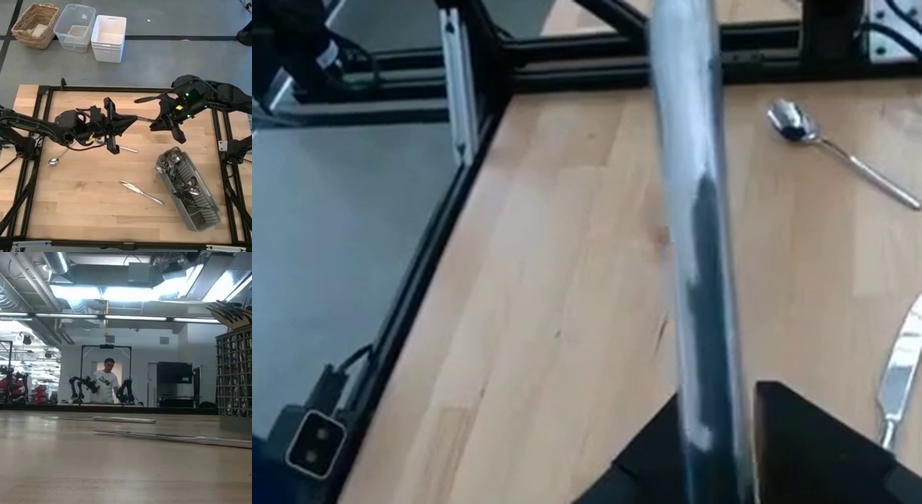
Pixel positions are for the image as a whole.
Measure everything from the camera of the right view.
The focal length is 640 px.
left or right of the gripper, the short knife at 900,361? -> Right
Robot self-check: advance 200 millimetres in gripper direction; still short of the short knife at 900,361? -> Yes
